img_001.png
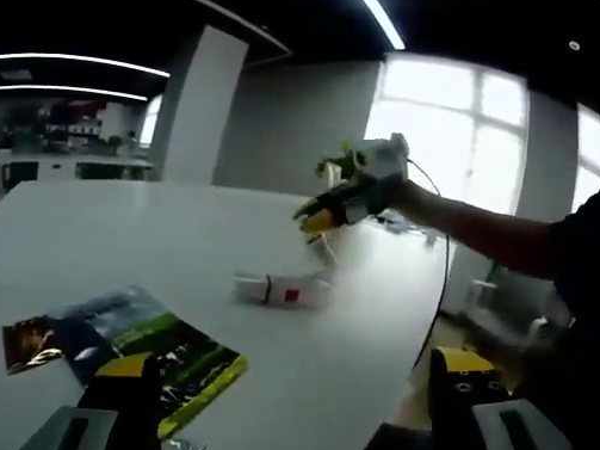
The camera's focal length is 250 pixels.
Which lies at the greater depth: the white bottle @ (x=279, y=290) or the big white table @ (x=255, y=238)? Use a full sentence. Between the big white table @ (x=255, y=238) and the white bottle @ (x=279, y=290), the one that lies farther from the camera is the big white table.
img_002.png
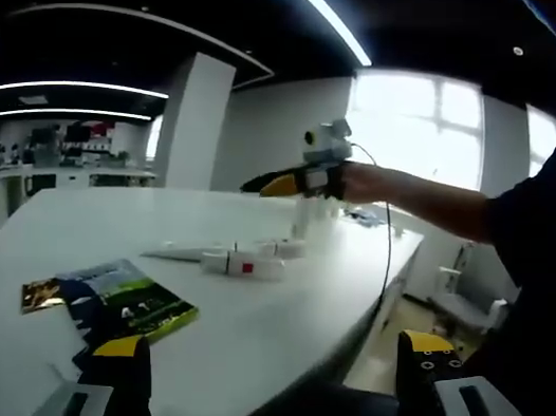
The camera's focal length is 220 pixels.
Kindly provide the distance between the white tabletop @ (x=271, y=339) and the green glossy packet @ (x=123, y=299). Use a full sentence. The white tabletop @ (x=271, y=339) and the green glossy packet @ (x=123, y=299) are 16 centimetres apart.
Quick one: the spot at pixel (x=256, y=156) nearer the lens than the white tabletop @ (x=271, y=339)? No
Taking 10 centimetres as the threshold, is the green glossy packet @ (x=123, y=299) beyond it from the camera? Yes
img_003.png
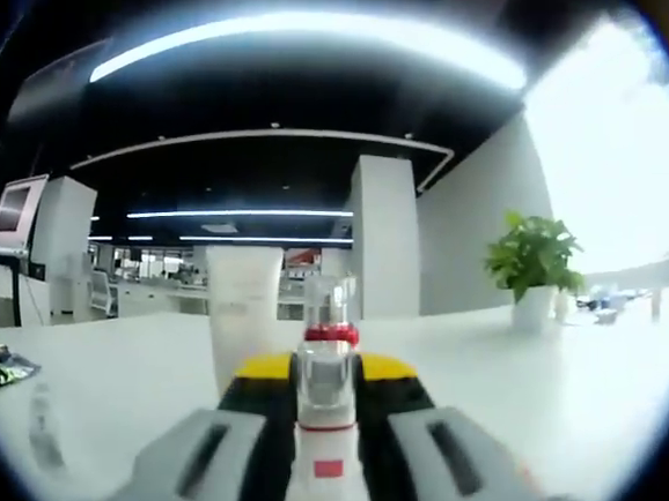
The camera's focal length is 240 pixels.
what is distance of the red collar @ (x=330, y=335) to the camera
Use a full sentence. The range from the camera to the red collar @ (x=330, y=335) is 14 centimetres.
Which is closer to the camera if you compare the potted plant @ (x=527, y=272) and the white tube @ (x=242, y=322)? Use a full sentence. From the camera's viewpoint, the closer of the potted plant @ (x=527, y=272) and the white tube @ (x=242, y=322) is the white tube.
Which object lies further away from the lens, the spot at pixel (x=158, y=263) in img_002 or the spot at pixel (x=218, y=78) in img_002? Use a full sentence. Of the spot at pixel (x=158, y=263) in img_002 and the spot at pixel (x=218, y=78) in img_002, the camera is farther from the spot at pixel (x=218, y=78) in img_002.
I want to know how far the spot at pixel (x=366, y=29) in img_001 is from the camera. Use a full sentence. The distance from the camera to the spot at pixel (x=366, y=29) in img_001 is 220 centimetres.
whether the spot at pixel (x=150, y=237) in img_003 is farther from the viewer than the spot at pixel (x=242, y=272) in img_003 Yes
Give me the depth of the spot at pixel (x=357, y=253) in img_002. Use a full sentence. The estimated depth of the spot at pixel (x=357, y=253) in img_002 from the camera is 58 centimetres.
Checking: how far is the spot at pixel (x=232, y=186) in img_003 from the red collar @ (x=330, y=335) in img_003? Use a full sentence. The red collar @ (x=330, y=335) in img_003 lies at a distance from the spot at pixel (x=232, y=186) in img_003 of about 421 centimetres.
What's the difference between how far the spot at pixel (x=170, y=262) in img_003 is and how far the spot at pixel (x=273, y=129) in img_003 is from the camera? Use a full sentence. The depth of the spot at pixel (x=170, y=262) in img_003 exceeds that of the spot at pixel (x=273, y=129) in img_003 by 152 centimetres.
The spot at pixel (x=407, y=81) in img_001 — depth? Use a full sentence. The spot at pixel (x=407, y=81) in img_001 has a depth from the camera of 231 centimetres.
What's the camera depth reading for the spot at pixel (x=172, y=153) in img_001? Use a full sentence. The camera is separated from the spot at pixel (x=172, y=153) in img_001 by 262 centimetres.
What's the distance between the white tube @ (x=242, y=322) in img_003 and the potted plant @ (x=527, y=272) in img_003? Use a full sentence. The straight-line distance between the white tube @ (x=242, y=322) in img_003 and the potted plant @ (x=527, y=272) in img_003 is 70 centimetres.
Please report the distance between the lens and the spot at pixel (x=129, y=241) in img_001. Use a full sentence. The spot at pixel (x=129, y=241) in img_001 appears at a camera distance of 35 centimetres.
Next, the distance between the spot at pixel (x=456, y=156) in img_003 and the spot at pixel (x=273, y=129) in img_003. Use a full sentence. The distance of the spot at pixel (x=456, y=156) in img_003 from the spot at pixel (x=273, y=129) in img_003 is about 242 centimetres.
